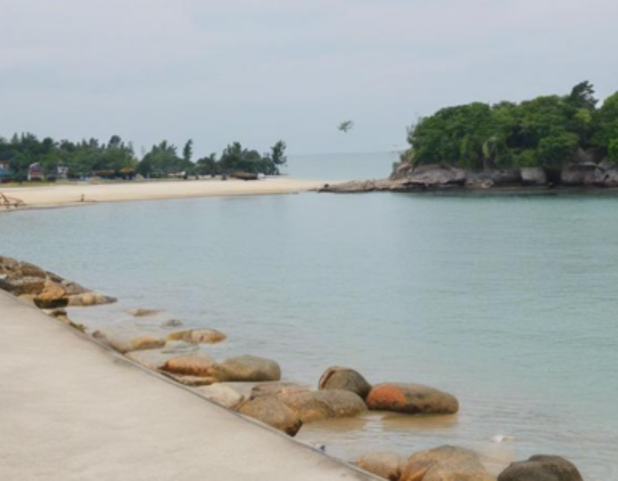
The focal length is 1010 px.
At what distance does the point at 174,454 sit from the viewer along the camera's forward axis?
757cm

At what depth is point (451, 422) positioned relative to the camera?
1237 cm

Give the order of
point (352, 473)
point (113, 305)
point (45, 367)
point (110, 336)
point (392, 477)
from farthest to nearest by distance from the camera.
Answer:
1. point (113, 305)
2. point (110, 336)
3. point (45, 367)
4. point (392, 477)
5. point (352, 473)

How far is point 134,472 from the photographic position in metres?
7.06

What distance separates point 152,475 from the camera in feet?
23.0

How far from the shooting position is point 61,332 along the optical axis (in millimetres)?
13878

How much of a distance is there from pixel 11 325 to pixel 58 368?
11.7 ft

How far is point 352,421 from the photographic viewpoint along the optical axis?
1181 cm

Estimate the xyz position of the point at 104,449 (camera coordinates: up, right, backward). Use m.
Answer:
(-1.61, -1.57, -7.63)

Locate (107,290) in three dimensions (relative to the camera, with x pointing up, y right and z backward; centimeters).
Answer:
(-143, -569, -2808)

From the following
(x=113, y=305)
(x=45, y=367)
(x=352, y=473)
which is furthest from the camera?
(x=113, y=305)

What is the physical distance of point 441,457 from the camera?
28.1 feet

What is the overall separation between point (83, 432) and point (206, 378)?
521 cm

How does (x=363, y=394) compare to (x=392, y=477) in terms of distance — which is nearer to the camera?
(x=392, y=477)

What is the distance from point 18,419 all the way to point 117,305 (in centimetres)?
1549

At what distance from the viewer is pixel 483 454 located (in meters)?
10.6

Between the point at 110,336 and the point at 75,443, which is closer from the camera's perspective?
the point at 75,443

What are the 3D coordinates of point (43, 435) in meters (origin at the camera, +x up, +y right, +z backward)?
(-1.59, -2.15, -8.03)

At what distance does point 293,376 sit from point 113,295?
12.3 m

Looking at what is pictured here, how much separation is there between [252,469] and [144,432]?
1.39 m

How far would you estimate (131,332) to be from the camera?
61.2 ft

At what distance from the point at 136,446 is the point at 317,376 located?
807 centimetres
